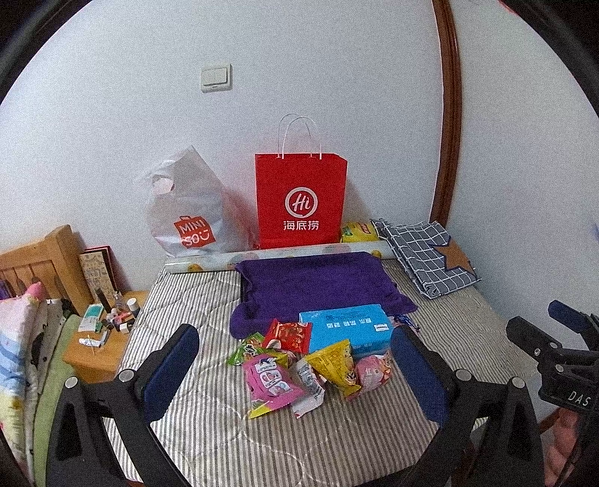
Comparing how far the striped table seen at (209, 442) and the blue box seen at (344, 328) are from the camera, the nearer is the striped table.
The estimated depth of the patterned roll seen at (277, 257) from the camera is 578 mm.
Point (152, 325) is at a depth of 408 mm.
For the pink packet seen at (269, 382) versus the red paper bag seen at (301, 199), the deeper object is the red paper bag.
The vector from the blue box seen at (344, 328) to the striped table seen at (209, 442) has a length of 276 mm.
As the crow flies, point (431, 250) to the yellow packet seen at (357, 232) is 245 mm.
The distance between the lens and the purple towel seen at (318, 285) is 540 mm.
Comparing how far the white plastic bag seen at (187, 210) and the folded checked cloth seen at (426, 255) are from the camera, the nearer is the white plastic bag.
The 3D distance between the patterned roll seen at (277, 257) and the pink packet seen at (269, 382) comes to 360 mm.
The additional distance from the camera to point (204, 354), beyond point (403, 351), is 272 mm.
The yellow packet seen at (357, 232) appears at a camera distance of 693 mm.
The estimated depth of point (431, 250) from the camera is 630 mm.
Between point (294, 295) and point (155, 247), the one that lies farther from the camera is point (155, 247).
